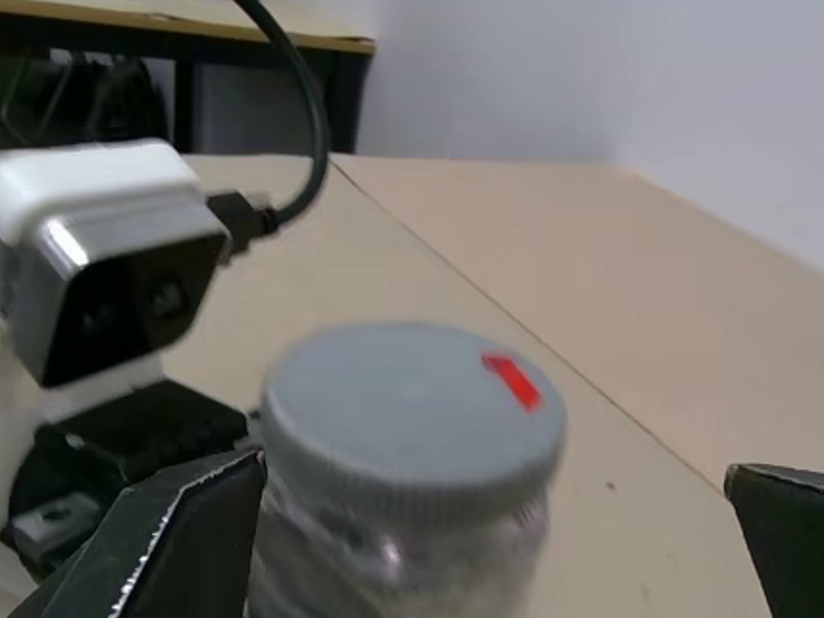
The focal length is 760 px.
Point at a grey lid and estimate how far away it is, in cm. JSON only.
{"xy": [401, 422], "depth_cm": 11.5}
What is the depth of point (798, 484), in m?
0.09
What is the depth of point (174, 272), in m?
0.16
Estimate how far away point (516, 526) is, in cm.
11.5
